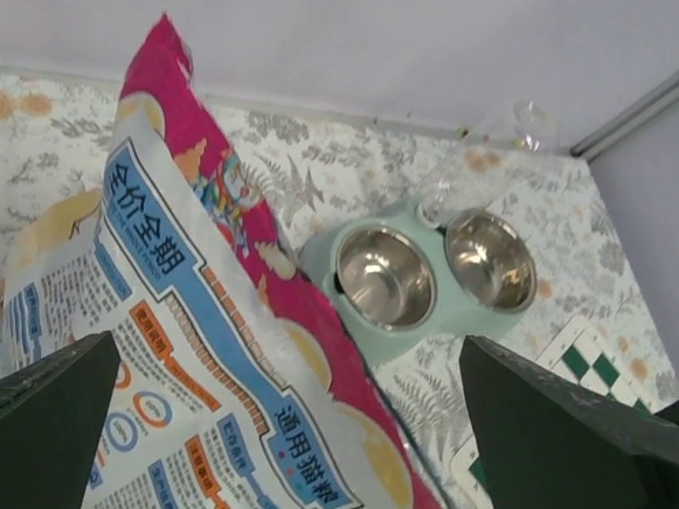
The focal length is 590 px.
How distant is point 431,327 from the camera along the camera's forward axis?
0.623 meters

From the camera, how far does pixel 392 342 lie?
0.594 meters

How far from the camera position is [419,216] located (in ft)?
2.207

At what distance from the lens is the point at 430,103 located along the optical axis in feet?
2.655

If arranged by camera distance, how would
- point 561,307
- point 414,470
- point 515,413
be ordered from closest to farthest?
point 515,413 → point 414,470 → point 561,307

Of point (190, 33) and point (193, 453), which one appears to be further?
point (190, 33)

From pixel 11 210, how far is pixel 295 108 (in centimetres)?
35.8

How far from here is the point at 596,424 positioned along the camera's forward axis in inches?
3.52

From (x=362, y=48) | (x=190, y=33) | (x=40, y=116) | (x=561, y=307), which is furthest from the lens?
(x=561, y=307)

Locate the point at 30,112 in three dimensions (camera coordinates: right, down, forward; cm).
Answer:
(-30.3, -13.9, 55.7)

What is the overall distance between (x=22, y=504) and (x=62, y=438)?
0.018 meters

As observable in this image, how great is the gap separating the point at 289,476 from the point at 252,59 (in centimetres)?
50.1

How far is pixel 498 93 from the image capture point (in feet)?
2.723

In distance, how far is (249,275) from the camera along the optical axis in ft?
0.908

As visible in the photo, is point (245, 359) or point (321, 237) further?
point (321, 237)

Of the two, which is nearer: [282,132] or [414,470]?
[414,470]

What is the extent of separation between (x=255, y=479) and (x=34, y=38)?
493 mm

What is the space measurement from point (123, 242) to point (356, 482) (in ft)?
0.538

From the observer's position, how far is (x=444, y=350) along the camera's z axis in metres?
0.675

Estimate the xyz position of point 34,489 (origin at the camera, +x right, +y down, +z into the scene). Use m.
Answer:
(-0.053, 0.041, 0.097)

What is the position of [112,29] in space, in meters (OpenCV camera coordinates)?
(-0.224, -0.222, 0.570)

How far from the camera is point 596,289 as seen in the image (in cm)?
85.9

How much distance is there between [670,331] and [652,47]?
15.82 inches
